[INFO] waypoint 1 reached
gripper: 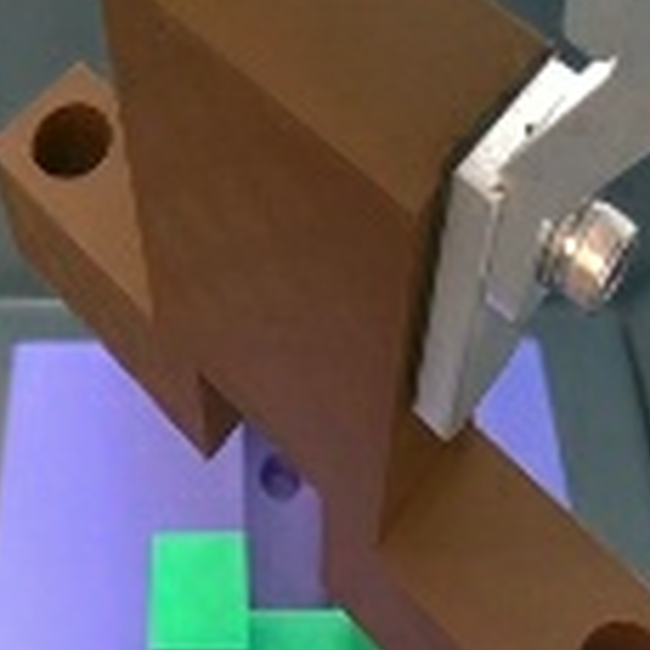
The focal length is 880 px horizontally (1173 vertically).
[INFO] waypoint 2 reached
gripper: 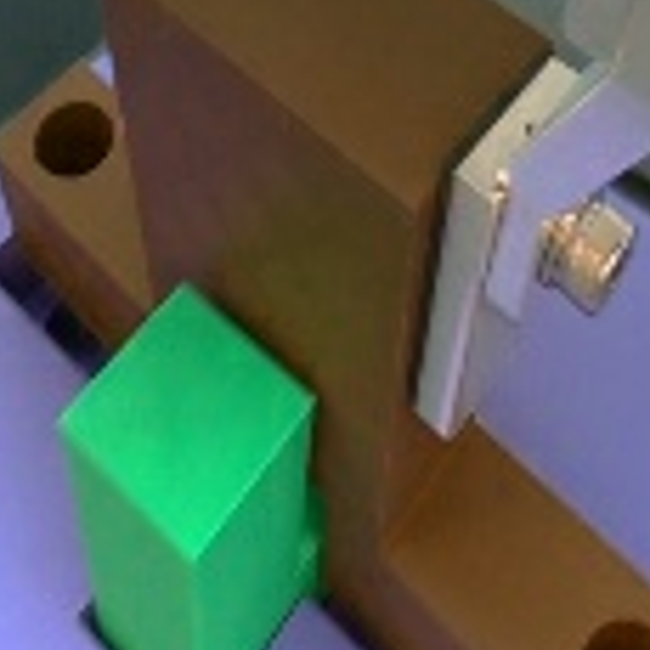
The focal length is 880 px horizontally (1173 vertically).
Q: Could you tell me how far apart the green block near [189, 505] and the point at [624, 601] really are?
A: 82 millimetres
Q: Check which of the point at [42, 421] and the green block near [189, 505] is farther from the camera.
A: The more distant is the point at [42, 421].
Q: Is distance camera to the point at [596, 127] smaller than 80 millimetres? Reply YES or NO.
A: NO
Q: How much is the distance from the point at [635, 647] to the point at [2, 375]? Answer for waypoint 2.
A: I get 146 millimetres.
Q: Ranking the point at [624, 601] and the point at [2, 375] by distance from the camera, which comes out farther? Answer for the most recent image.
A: The point at [2, 375] is deeper.
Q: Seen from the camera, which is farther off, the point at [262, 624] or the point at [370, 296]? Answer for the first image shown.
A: The point at [262, 624] is deeper.
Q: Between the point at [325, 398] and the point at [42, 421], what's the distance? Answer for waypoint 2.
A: My estimate is 87 millimetres.
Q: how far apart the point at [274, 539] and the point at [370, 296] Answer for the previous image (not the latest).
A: The distance is about 251 millimetres.
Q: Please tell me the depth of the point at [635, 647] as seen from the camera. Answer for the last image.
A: Around 167 millimetres.
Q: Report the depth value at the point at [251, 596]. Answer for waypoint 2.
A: About 158 millimetres.
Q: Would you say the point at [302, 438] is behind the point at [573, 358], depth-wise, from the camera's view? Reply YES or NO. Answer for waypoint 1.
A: NO
